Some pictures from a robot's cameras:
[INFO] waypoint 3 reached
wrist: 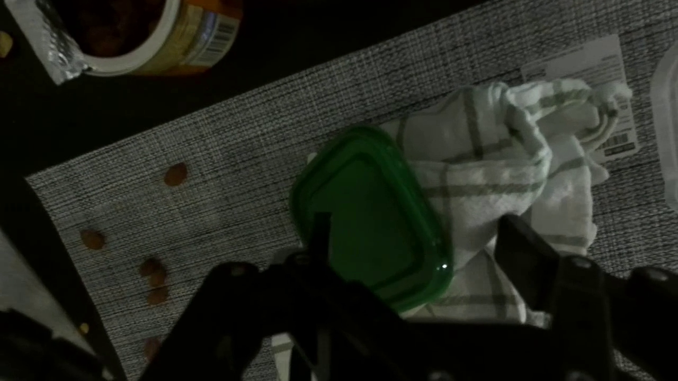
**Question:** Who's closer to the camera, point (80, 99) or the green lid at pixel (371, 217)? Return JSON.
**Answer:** {"answer": "green lid at pixel (371, 217)"}

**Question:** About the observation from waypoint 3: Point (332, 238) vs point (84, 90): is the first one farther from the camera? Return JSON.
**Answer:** {"answer": false}

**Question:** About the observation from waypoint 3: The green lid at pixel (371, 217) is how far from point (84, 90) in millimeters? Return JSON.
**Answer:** {"answer_mm": 204}

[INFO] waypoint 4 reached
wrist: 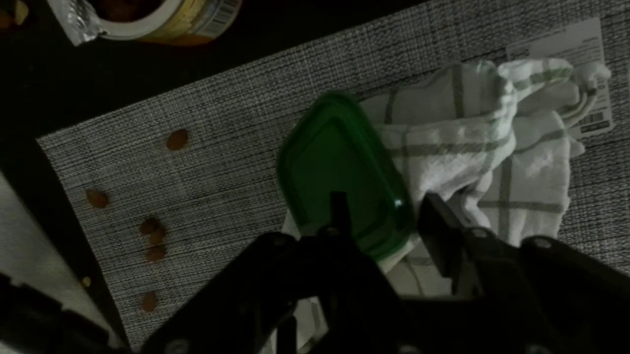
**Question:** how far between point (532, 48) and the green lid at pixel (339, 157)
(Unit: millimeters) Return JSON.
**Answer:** {"answer_mm": 120}

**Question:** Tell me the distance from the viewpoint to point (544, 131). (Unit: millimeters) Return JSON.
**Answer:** {"answer_mm": 169}

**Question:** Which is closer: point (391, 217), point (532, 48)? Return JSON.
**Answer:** {"answer": "point (391, 217)"}

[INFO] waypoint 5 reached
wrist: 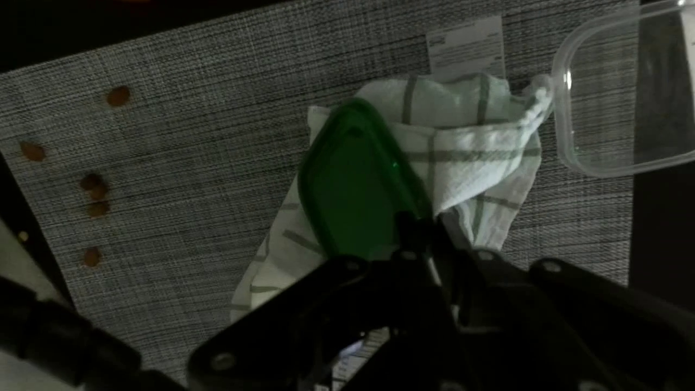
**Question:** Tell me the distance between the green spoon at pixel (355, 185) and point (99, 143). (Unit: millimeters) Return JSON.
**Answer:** {"answer_mm": 211}

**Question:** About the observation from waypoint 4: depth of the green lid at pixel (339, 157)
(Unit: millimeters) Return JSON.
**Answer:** {"answer_mm": 180}

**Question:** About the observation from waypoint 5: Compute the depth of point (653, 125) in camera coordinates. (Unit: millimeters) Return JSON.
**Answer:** {"answer_mm": 249}

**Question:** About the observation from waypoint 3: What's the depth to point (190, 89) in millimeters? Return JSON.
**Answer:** {"answer_mm": 234}

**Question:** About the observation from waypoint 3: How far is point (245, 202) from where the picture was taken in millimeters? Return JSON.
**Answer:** {"answer_mm": 246}

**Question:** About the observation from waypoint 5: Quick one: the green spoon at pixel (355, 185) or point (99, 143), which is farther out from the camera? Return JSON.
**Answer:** {"answer": "point (99, 143)"}

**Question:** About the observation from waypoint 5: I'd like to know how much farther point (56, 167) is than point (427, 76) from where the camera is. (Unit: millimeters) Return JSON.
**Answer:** {"answer_mm": 51}

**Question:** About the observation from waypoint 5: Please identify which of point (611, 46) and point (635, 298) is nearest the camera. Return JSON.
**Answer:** {"answer": "point (635, 298)"}

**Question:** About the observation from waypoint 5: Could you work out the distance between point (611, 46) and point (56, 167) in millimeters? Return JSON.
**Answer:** {"answer_mm": 389}

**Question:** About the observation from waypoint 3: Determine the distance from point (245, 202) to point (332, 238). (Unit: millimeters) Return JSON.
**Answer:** {"answer_mm": 76}

